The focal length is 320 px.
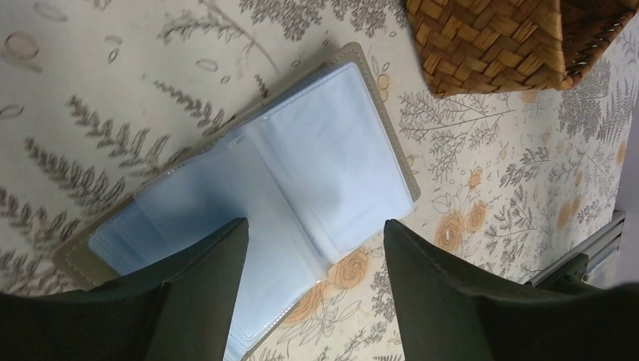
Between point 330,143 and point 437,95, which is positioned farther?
point 437,95

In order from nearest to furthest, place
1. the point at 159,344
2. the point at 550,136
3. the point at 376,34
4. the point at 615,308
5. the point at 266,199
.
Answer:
the point at 615,308
the point at 159,344
the point at 266,199
the point at 376,34
the point at 550,136

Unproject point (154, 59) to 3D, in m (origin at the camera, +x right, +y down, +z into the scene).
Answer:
(-0.064, -0.048, 0.124)

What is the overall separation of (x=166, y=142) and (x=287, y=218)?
6.3 cm

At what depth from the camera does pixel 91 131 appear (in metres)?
0.117

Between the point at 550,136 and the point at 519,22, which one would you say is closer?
the point at 519,22

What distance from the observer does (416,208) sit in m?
0.237

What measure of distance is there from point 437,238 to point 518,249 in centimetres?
16.1

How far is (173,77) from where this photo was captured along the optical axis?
0.424ft

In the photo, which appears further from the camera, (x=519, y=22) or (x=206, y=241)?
(x=519, y=22)

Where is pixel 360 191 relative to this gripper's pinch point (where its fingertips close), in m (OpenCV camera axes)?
(0.023, -0.015, 0.022)

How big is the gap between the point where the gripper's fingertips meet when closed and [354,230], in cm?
3.6

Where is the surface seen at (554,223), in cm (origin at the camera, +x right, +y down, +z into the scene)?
(29.6, 5.1, 40.7)

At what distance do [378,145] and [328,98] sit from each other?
0.038 meters

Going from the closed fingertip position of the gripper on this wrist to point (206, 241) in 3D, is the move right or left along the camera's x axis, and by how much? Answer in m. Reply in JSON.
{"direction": "left", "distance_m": 0.037}

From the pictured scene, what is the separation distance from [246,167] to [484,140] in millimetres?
218

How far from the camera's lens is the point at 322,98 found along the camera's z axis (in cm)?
15.0

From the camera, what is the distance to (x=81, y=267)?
12.3 cm

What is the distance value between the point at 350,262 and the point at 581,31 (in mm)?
216

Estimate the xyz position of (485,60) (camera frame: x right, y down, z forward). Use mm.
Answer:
(90, -68, 176)

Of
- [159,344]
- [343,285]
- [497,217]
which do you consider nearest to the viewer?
[159,344]

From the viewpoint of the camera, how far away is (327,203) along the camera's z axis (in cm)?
16.5

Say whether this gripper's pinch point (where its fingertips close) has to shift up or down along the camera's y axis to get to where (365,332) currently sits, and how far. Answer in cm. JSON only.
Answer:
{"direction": "down", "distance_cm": 8.7}

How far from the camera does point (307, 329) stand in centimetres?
19.7

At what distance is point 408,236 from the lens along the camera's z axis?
11.7cm

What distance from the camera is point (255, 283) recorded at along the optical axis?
0.514 ft

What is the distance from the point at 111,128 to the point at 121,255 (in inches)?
1.92
